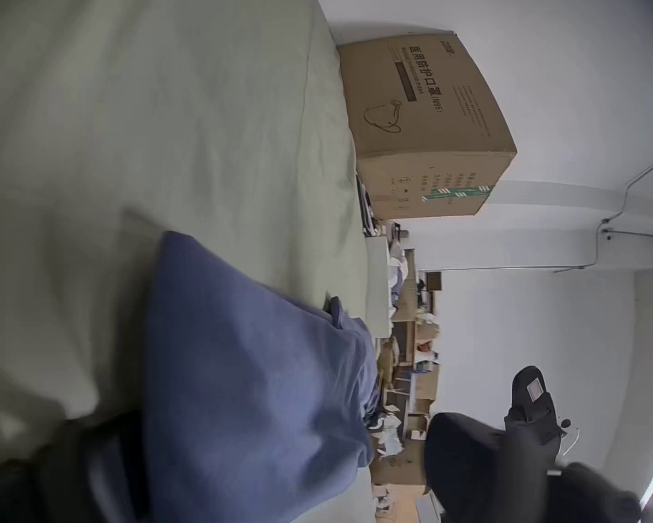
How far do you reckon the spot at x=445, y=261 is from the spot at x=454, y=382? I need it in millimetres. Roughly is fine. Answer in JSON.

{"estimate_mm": 1404}

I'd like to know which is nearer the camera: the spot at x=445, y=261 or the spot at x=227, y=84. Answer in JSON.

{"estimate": "spot at x=227, y=84"}

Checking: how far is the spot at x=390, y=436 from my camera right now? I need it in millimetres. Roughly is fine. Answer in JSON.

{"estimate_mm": 2074}

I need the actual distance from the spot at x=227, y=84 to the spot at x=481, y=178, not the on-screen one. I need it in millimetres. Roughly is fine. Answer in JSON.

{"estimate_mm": 878}

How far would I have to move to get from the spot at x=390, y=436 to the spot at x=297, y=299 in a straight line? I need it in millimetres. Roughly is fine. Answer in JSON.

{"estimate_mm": 2563}

